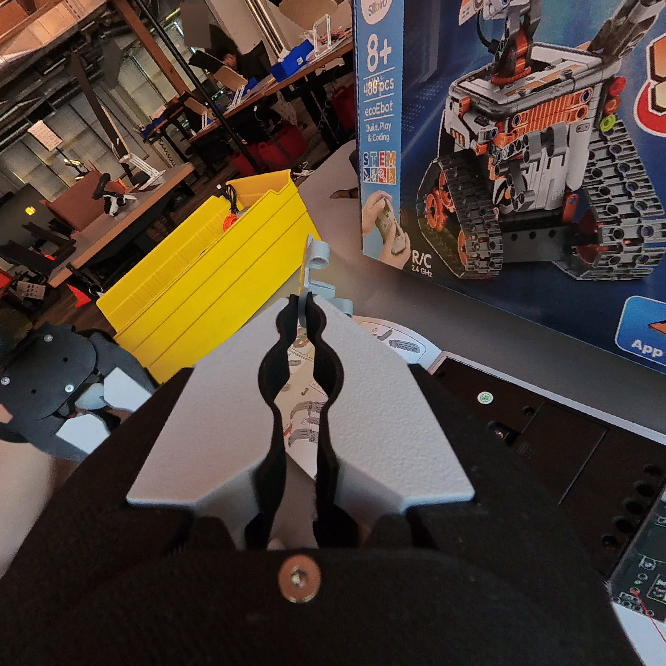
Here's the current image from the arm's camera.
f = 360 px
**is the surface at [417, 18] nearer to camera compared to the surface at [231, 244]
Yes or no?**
yes

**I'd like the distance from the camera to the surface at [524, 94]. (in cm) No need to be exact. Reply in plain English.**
Looks like 18 cm.

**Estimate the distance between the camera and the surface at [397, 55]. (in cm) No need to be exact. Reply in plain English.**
Maybe 24 cm.

